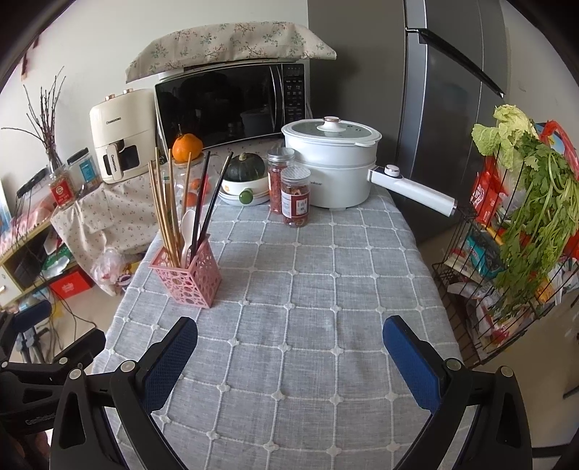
Can you tell how far the surface at (181,146) is from the camera in cm? Round it. Say it as you would aloud.
Forty-four centimetres.

Tell me how far into the scene the fridge at (449,108) sits, measured from the camera. I need it in cm. Round it. Say it as you would aloud.
Forty-three centimetres.

what depth is the surface at (207,402) at
I need it in cm. Round it. Say it as you would aloud.
Twenty-two centimetres.

